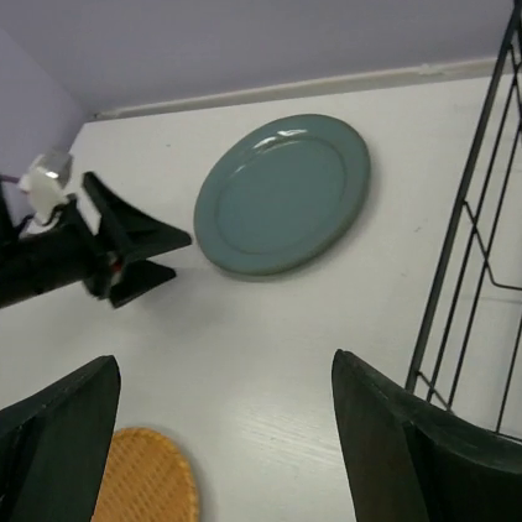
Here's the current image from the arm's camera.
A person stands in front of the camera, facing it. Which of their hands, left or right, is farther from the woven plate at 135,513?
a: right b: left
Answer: b: left
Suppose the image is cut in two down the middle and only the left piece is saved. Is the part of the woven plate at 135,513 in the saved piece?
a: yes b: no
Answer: a: yes
